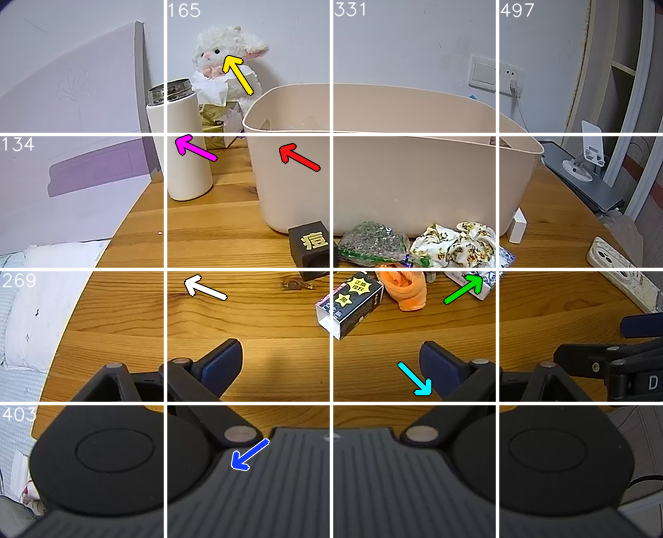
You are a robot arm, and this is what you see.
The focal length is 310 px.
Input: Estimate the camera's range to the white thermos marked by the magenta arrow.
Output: 30.5 centimetres
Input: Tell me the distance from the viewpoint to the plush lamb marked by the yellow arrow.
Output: 46.4 centimetres
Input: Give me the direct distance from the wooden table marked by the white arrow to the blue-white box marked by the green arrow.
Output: 26.0 centimetres
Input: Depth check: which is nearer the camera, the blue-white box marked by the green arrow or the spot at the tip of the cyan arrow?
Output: the spot at the tip of the cyan arrow
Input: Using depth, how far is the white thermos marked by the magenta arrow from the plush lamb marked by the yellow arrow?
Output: 29.9 centimetres
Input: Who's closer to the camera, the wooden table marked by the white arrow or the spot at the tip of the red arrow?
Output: the spot at the tip of the red arrow
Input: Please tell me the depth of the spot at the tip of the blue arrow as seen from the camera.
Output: 4.9 centimetres
